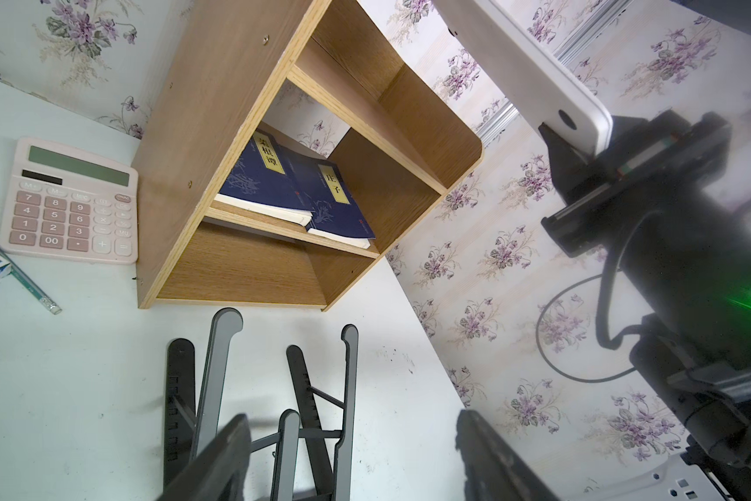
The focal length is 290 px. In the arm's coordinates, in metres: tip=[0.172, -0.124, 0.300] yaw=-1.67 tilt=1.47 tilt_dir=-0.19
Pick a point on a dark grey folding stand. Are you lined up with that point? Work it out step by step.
Dark grey folding stand: pixel (332, 495)
Spot straight below the gripper: below the image
Gap right in the image ≈ 0.197 m
Gap up in the image ≈ 0.090 m
Image right, in the arm's axes = (cos(yaw), sin(yaw)) = (cos(-1.67), sin(-1.67)) = (-0.099, -0.995)
Image up, in the arm's axes = (-sin(yaw), cos(yaw)) = (0.995, -0.099)
Move = gap right × image right + gap up × image up = 0.197 × (-0.099, -0.995) + 0.090 × (0.995, -0.099) = (0.070, -0.205) m
Target = tip + move = (0.172, -0.124) + (0.070, -0.205) = (0.242, -0.329) m
Length of the move = √(0.070² + (-0.205)²) = 0.217 m
Lined up (within 0.02 m)? 0.217 ≥ 0.02, so no
